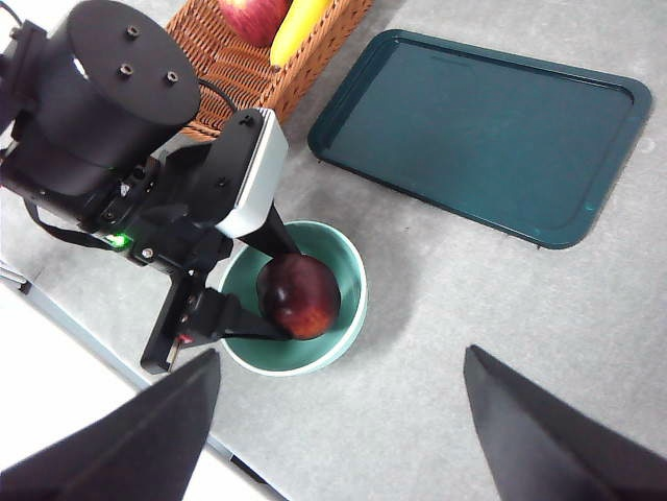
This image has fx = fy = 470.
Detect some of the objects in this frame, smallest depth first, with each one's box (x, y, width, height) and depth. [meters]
1. red apple: [256, 254, 85, 86]; 0.309 m
2. mint green bowl: [220, 221, 147, 156]; 0.361 m
3. dark green tray: [308, 30, 343, 218]; 0.388 m
4. yellow banana: [270, 0, 61, 67]; 0.464 m
5. brown wicker basket: [167, 0, 205, 140]; 0.550 m

